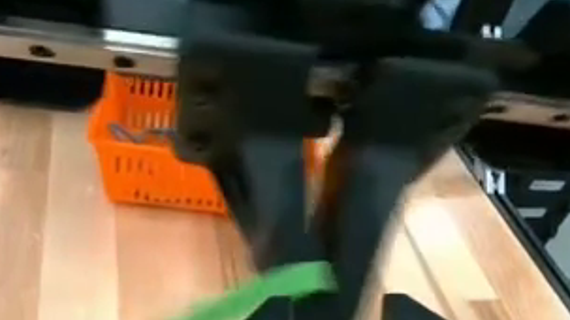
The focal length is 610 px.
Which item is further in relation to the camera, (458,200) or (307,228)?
(458,200)

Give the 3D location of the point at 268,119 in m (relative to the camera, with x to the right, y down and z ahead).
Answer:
(-0.004, -0.009, 0.142)

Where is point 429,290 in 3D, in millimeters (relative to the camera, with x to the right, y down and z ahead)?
(102, 92, 423)

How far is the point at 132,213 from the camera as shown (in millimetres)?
418

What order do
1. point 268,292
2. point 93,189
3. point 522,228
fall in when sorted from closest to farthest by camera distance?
point 268,292 → point 93,189 → point 522,228

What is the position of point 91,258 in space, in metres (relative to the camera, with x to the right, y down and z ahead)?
(-0.121, 0.062, 0.376)

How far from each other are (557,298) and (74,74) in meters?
0.398

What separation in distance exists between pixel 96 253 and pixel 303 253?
0.909 ft

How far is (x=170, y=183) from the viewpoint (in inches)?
16.19

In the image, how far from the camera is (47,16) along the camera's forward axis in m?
0.145

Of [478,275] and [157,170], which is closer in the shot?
[157,170]

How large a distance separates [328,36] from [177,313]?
249mm

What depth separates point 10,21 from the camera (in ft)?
0.470

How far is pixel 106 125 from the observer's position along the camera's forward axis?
16.67 inches

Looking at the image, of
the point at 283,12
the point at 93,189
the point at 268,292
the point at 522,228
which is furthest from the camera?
the point at 522,228

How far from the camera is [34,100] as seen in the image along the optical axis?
0.590ft

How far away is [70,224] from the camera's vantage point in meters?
0.396

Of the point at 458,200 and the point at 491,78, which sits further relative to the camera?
the point at 458,200

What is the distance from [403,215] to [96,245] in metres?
0.238

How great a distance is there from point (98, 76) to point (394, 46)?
3.37 inches

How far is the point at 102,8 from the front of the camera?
152 mm

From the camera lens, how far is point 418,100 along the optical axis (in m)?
0.143
